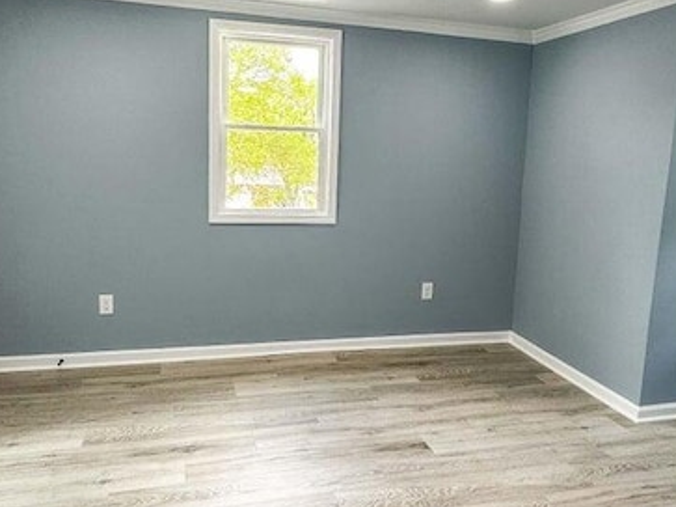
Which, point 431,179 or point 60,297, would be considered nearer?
point 60,297

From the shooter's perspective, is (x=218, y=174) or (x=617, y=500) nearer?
(x=617, y=500)

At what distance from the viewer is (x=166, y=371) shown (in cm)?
315

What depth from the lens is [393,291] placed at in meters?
3.76

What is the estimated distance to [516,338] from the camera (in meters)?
4.08

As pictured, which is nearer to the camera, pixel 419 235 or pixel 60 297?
pixel 60 297

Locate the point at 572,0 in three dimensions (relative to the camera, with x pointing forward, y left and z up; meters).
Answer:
(2.89, -1.38, 1.52)

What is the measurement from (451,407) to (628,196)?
1627 mm

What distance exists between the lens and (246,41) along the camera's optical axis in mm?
3084

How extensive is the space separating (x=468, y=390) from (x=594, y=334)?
0.89m

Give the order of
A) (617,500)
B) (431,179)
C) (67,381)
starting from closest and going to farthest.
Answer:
(617,500), (67,381), (431,179)

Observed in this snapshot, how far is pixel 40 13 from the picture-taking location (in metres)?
2.56

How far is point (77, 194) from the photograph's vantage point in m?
2.87

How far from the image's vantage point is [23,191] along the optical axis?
2.76m

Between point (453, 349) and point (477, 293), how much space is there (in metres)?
0.48

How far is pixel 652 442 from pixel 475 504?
4.06 feet

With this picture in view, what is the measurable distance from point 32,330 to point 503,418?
2921mm

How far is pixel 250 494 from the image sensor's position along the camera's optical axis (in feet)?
7.02

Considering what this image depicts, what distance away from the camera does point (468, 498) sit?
89.2 inches

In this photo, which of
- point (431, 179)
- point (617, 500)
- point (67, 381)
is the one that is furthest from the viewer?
point (431, 179)

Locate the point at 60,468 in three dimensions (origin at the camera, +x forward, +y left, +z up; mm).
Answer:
(2179, 1281, -973)

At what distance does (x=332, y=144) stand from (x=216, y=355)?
1.70 m

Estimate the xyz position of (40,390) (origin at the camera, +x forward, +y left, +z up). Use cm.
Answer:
(278, 179, -81)
